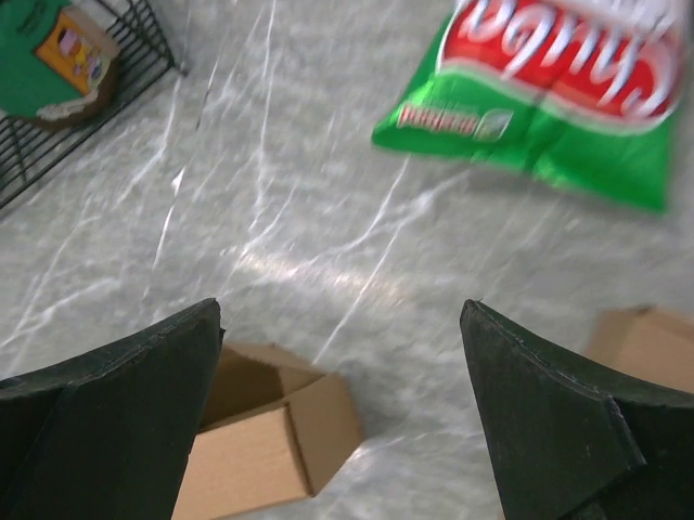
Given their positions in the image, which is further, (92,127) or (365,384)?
(92,127)

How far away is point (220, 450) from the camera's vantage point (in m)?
0.222

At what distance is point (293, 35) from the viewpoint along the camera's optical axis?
388 mm

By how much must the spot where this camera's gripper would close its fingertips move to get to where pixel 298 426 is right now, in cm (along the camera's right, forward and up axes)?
(-2.4, 7.2, -6.9)

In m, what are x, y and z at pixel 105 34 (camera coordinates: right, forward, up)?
(-0.243, 0.411, 0.218)

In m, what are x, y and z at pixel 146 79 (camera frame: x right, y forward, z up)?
(-0.213, 0.433, 0.182)

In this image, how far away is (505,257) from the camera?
0.293 metres

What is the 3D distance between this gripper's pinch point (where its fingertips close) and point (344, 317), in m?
0.175

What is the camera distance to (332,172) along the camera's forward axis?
348mm

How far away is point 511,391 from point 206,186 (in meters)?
0.346

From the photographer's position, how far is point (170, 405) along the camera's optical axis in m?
0.109

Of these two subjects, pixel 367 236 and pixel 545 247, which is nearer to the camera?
pixel 545 247

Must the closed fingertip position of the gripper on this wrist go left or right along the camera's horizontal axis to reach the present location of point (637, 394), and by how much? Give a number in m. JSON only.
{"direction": "right", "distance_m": 0.052}

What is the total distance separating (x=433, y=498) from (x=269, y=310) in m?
0.179

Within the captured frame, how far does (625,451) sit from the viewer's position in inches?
2.31

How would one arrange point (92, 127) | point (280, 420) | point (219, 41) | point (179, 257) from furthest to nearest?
point (92, 127) > point (219, 41) > point (179, 257) > point (280, 420)

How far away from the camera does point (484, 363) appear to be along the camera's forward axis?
0.409 feet

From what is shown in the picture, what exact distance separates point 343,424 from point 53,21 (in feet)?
1.332

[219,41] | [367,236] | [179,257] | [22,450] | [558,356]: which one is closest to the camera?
[22,450]

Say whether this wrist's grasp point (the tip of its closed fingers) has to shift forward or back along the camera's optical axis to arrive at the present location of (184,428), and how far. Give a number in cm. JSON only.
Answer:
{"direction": "back", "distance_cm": 3.2}

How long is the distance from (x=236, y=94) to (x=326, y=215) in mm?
156

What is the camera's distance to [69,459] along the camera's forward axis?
71 millimetres

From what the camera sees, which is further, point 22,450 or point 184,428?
point 184,428

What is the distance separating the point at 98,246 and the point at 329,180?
0.246m

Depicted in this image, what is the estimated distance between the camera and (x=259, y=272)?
0.352 m

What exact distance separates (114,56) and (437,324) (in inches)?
15.88

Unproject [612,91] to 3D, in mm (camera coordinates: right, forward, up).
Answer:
(136, 223, 88)
